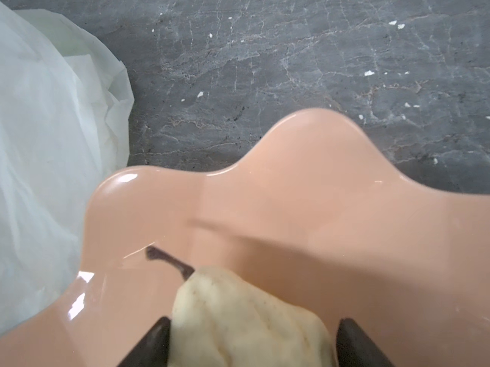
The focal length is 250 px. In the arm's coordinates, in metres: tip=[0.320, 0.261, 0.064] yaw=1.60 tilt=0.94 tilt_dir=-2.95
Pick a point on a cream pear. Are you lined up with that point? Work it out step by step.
Cream pear: pixel (246, 334)
Going straight down, the gripper lands at: (253, 328)
Error right in the picture ~ 0.001 m
Error up in the picture ~ -0.001 m
Picture right, in the arm's axes = (cos(yaw), sin(yaw)) = (cos(1.60), sin(1.60)) = (-0.029, 1.000)
Picture up, in the arm's axes = (-sin(yaw), cos(yaw)) = (-1.000, -0.029)
Move = error right * picture right + error up * picture up = 0.001 * (-0.029, 1.000) + (-0.001) * (-1.000, -0.029) = (0.001, 0.001) m
New position = tip + move = (0.320, 0.261) + (0.001, 0.001) = (0.321, 0.262) m
Distance to move = sqrt(0.001**2 + 0.001**2) = 0.001 m
Lined up (within 0.02 m)? 0.001 < 0.02, so yes
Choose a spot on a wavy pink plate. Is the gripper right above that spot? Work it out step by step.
Wavy pink plate: pixel (420, 251)
Going straight down, the gripper lands at: (253, 328)
Error right in the picture ~ 0.068 m
Error up in the picture ~ 0.026 m
Picture right, in the arm's axes = (cos(yaw), sin(yaw)) = (cos(1.60), sin(1.60)) = (-0.029, 1.000)
Picture up, in the arm's axes = (-sin(yaw), cos(yaw)) = (-1.000, -0.029)
Move = error right * picture right + error up * picture up = 0.068 * (-0.029, 1.000) + 0.026 * (-1.000, -0.029) = (-0.028, 0.067) m
New position = tip + move = (0.320, 0.261) + (-0.028, 0.067) = (0.292, 0.328) m
Distance to move = sqrt((-0.028)**2 + 0.067**2) = 0.073 m
Lined up (within 0.02 m)? 0.073 >= 0.02, so no
